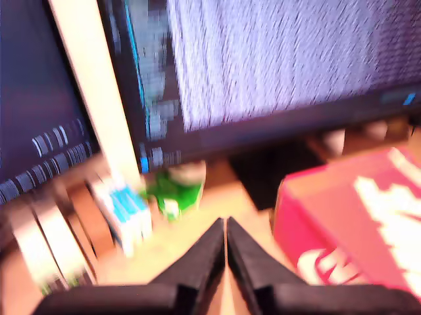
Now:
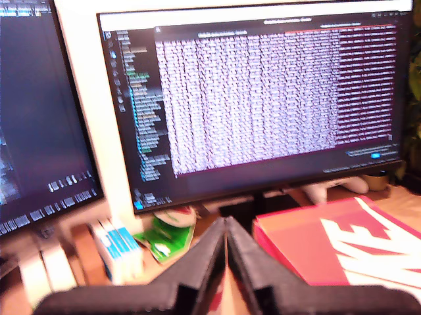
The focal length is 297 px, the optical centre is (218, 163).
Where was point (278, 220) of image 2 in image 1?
[309, 179]
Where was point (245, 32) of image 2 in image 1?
out of view
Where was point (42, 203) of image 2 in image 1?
[29, 163]
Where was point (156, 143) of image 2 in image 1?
[163, 89]
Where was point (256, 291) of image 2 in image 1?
on the gripper
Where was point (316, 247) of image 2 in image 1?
[357, 214]
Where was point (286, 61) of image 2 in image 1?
out of view
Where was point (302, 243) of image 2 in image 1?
[340, 209]
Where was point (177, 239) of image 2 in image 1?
[186, 195]
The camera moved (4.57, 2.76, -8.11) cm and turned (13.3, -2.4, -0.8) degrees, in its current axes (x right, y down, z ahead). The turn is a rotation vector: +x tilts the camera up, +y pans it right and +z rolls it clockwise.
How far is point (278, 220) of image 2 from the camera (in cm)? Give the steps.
Same point in image 1: (309, 179)
Lens distortion: small
Without the rotation = (309, 179) rotated by (-13.3, 2.4, 0.8) degrees = (326, 253)
Shift in x = 326 - 278 = 48 px
Pixels from centre = 326 - 218 = 108 px
Depth = (focal length * move right - pixels from centre * move ahead) / shift = (297 * 4.57 - 108 * (-8.11)) / 48 = (1357.29 - (-875.88)) / 48 = 2233.17 / 48 = 46.5 cm
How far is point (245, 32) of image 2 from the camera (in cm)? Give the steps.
Same point in image 1: out of view, so can't triangulate
Depth by eye ~ 48.3 cm
